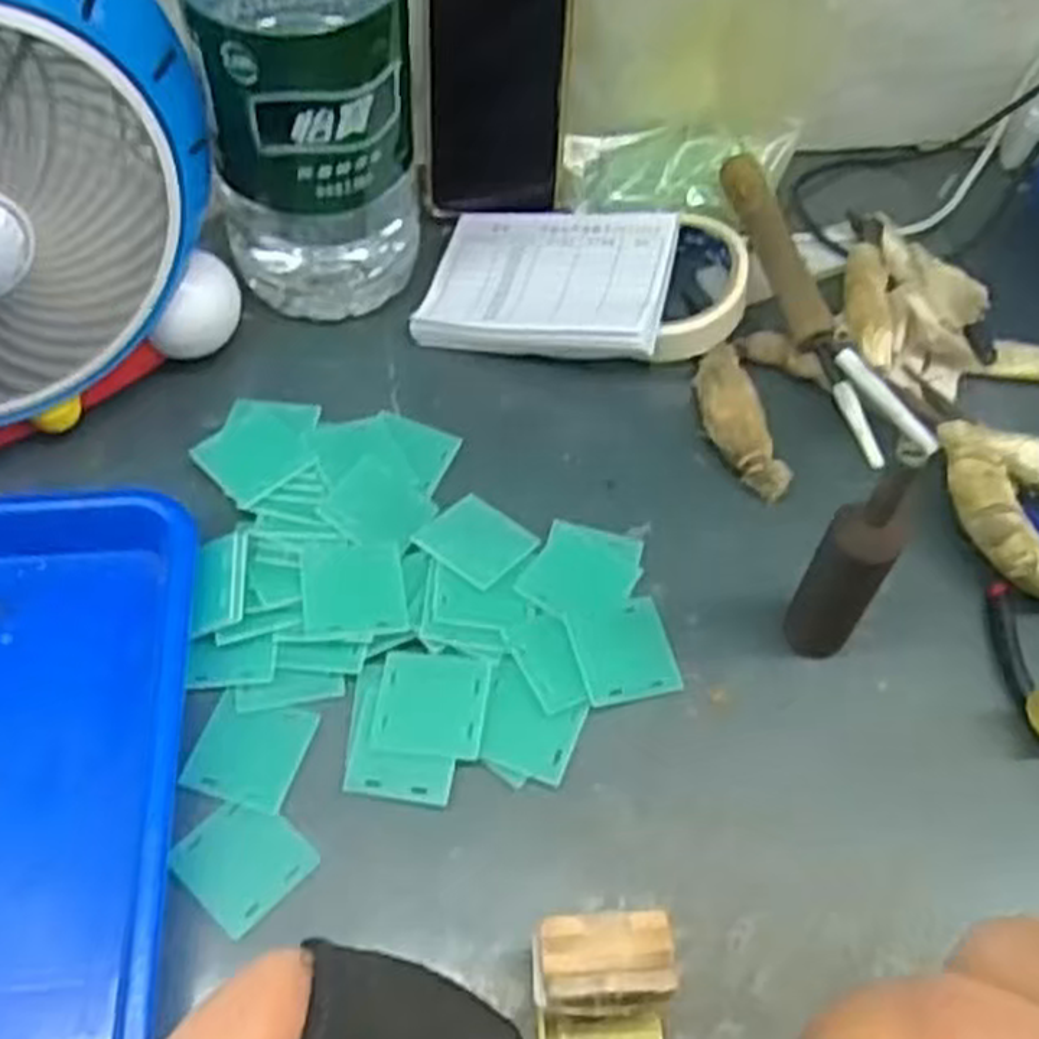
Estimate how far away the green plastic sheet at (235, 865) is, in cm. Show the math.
Edge pixels: (198, 904), (288, 820)
Real size ≈ 5.0 cm
Size in pixels = √((288 − 198)² + (904 − 820)²) = 123 px
Focal length ≈ 1090 px
Distance from the camera = focal length × real size ÷ size in pixels = 1090 × 5.0 ÷ 123 = 44.3 cm
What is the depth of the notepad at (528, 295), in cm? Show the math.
Edge pixels: (429, 287), (669, 285)
Real size ≈ 13.2 cm
Size in pixels = √((669 − 429)² + (287 − 285)²) = 240 px
Distance from the camera = focal length × real size ÷ size in pixels = 1090 × 13.2 ÷ 240 = 60.0 cm
